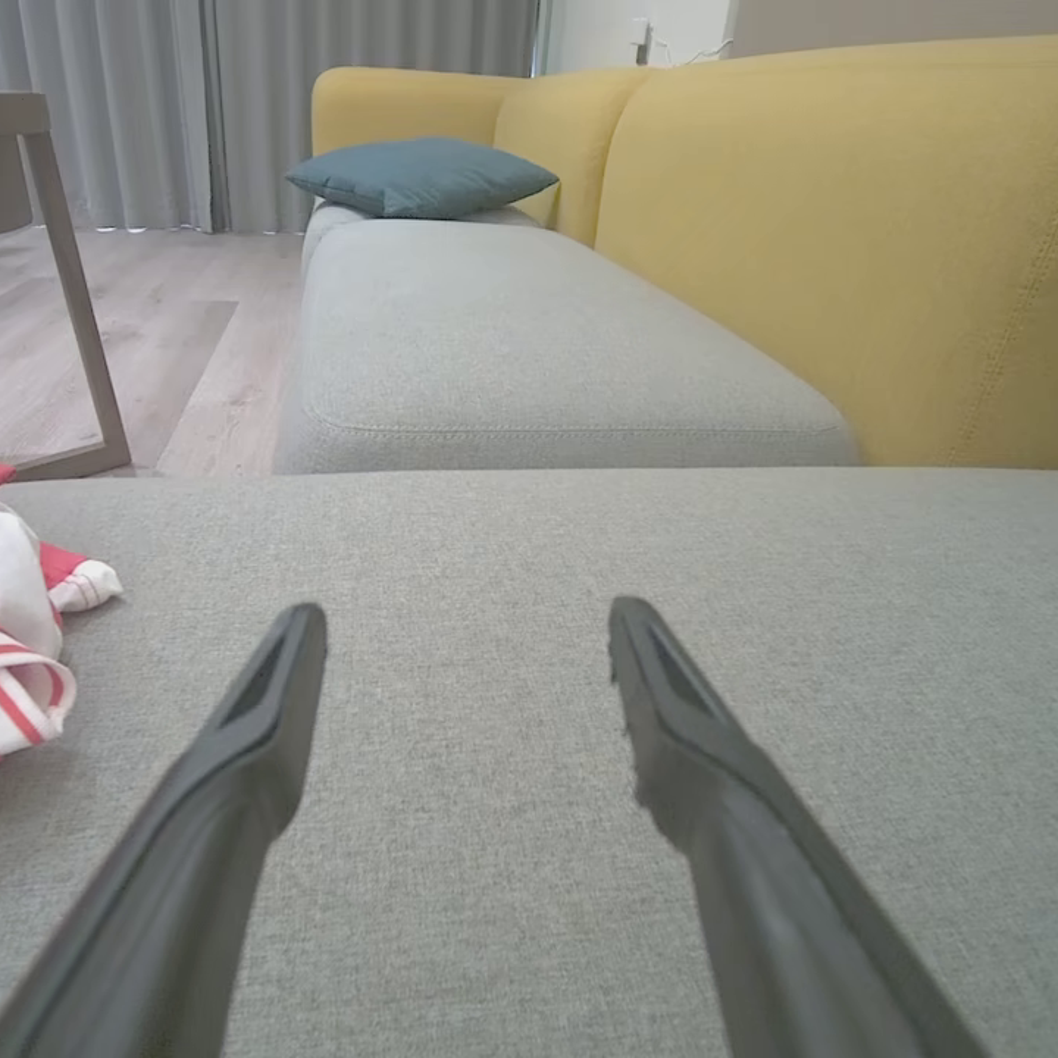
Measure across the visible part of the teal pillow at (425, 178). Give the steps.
Actual size: about 66.1 cm
Endpoints: (287, 178), (557, 178)
Size in the image = 557 - 287 = 270 px
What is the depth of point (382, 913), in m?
0.201
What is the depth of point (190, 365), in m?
1.743
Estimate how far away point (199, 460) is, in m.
1.292
